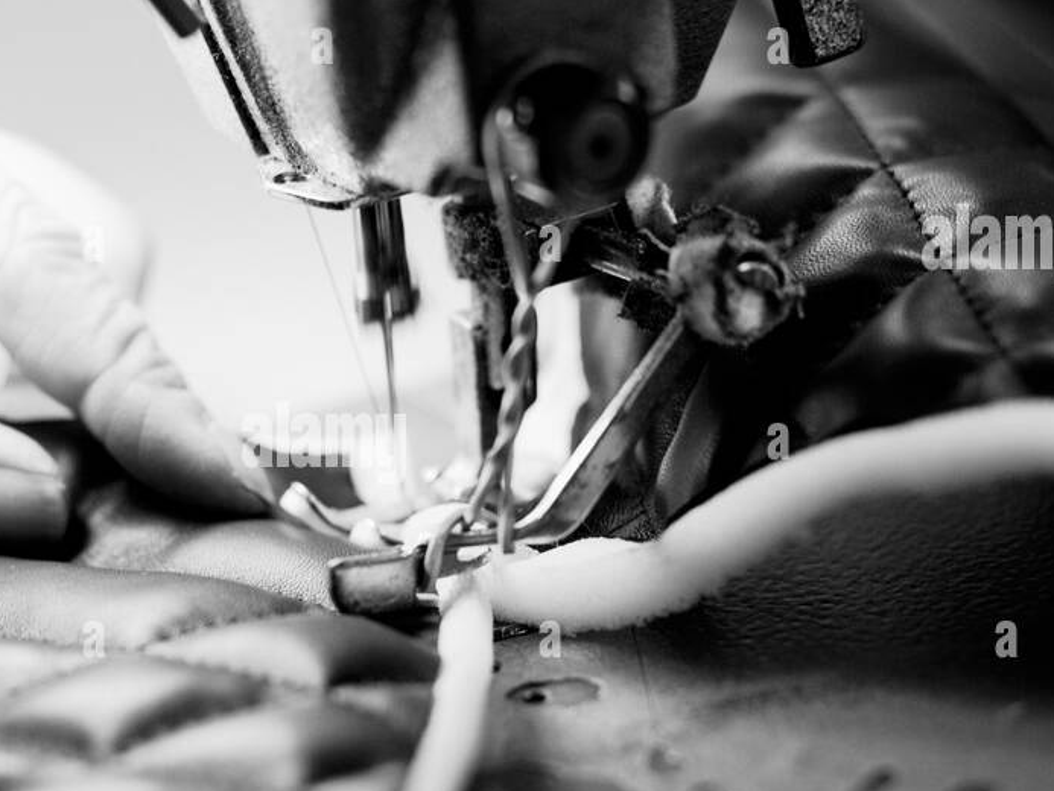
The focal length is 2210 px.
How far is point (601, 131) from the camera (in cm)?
21.9
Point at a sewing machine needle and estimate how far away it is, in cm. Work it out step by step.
Position in the image: (394, 406)
Endpoints: (388, 300), (402, 496)
Apparent size = √((402 − 388)² + (496 − 300)²) = 196 px
Physical size ≈ 2.4 cm
Distance = focal length × physical size ÷ apparent size = 2210 × 2.4 ÷ 196 = 27.1 cm
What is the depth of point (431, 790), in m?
0.211
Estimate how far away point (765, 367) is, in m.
0.249
